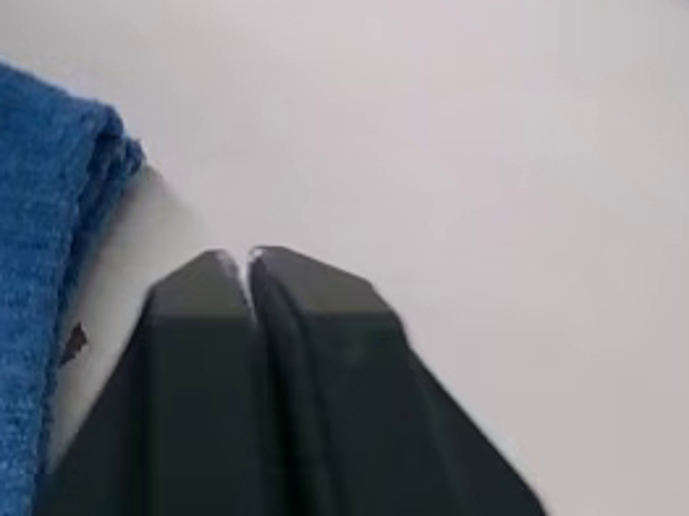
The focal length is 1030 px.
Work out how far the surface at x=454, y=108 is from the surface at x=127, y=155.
About 5.6 cm

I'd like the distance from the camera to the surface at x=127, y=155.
About 15.8 cm

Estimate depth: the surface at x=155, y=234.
About 15.7 cm

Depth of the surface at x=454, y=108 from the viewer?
About 17.5 cm

